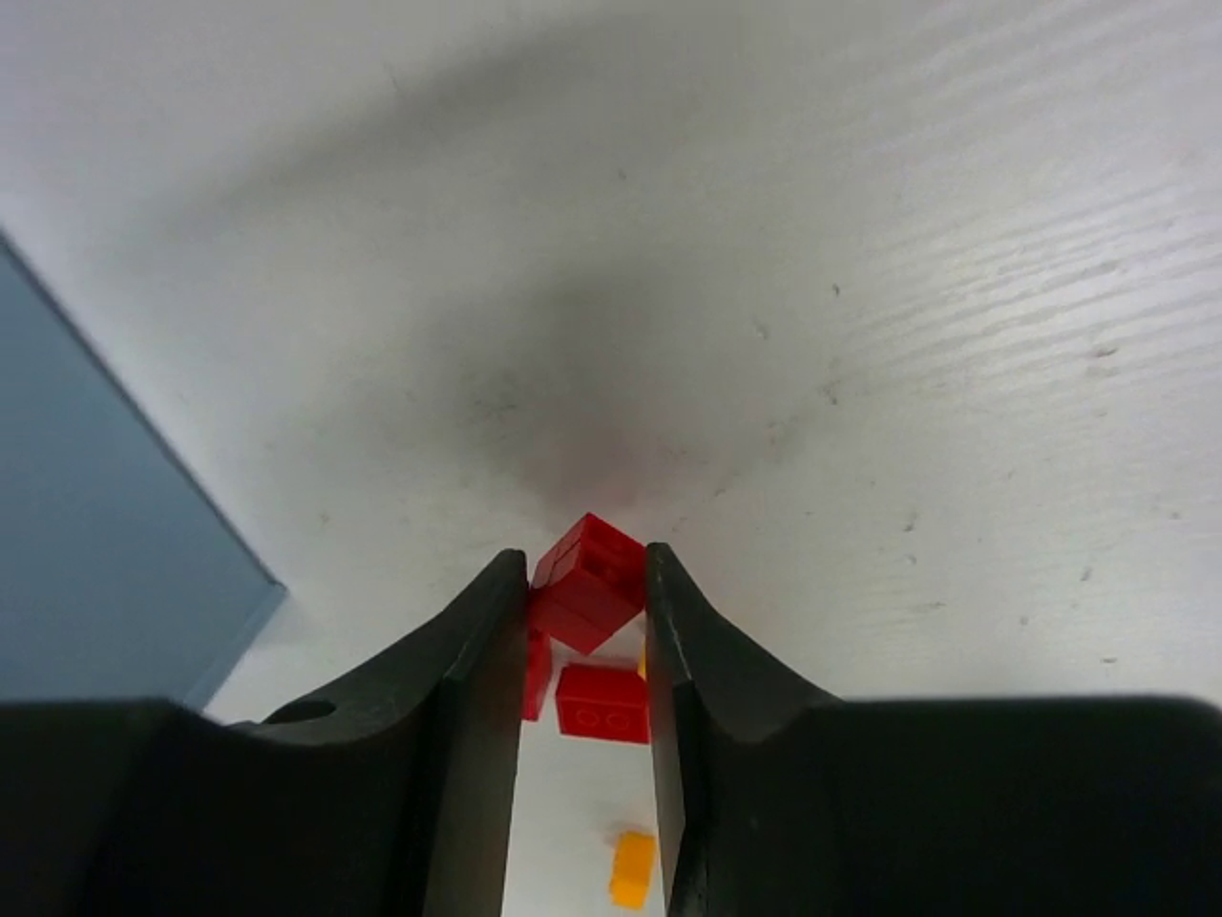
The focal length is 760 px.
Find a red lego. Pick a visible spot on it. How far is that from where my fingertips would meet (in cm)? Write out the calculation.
Where the fingertips would meet: pixel (588, 561), depth ≈ 14.9 cm
Red lego: pixel (600, 702), depth ≈ 18.7 cm
Ahead = object depth − fingertip depth = 18.7 − 14.9 = 3.8 cm
Right of the fingertips ≈ 0.2 cm
Down from the fingertips ≈ 4.0 cm
Distance = √(ahead² + right² + down²) = √(3.8² + 0.2² + 4.0²) = 5.5 cm
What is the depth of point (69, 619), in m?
0.146
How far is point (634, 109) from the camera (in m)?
0.118
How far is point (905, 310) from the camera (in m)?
0.129
